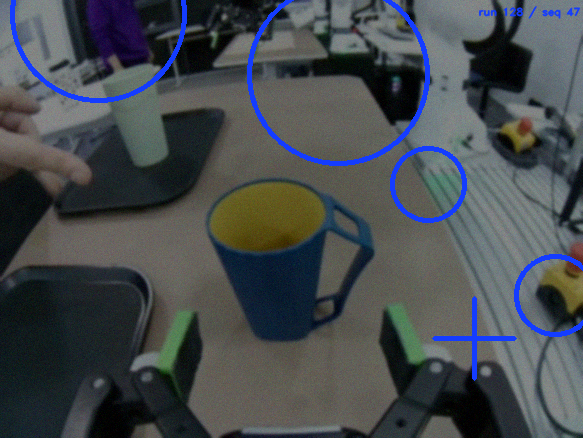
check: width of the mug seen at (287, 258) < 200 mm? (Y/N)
Y
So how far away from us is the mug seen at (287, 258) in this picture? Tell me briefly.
I'd say 186 mm.
